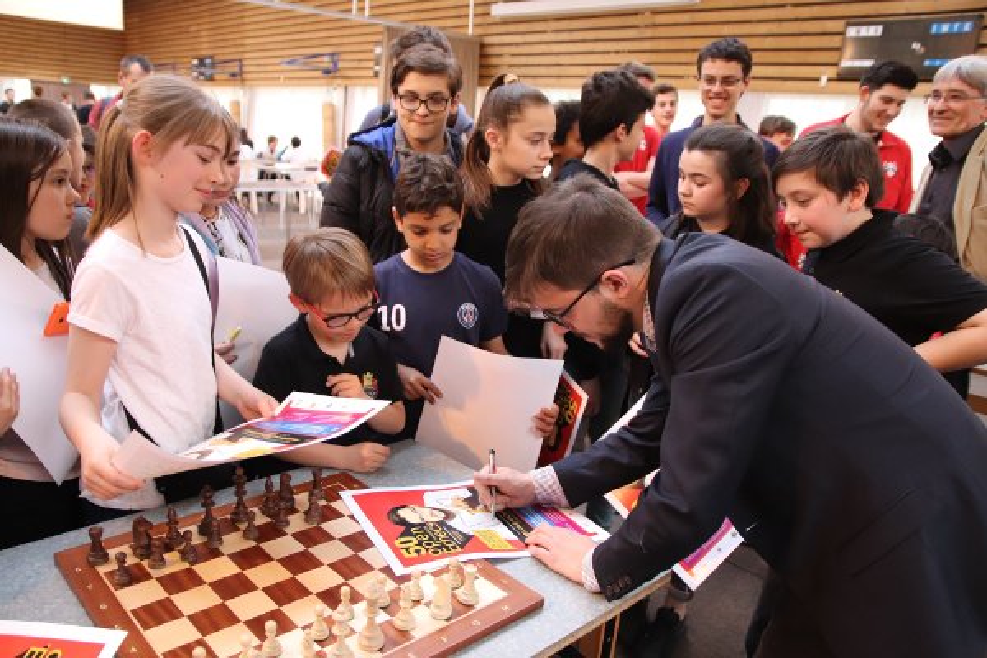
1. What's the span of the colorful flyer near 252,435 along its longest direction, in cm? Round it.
40
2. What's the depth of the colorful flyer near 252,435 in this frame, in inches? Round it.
52
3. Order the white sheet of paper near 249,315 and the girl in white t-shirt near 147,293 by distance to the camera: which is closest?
girl in white t-shirt
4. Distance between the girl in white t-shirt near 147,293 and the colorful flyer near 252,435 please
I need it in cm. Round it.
27
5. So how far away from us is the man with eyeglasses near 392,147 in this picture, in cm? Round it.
210
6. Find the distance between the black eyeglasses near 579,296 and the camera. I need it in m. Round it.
1.25
